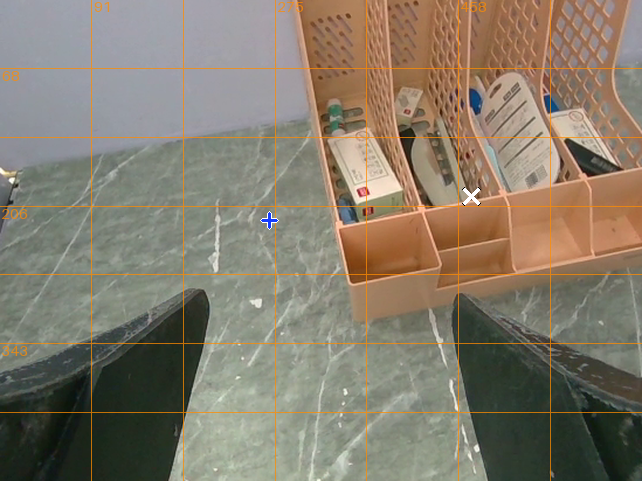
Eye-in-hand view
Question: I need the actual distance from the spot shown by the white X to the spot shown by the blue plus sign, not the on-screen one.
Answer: about 23.5 cm

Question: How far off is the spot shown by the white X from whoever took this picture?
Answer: about 49.5 cm

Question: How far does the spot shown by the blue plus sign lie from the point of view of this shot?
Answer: about 55.4 cm

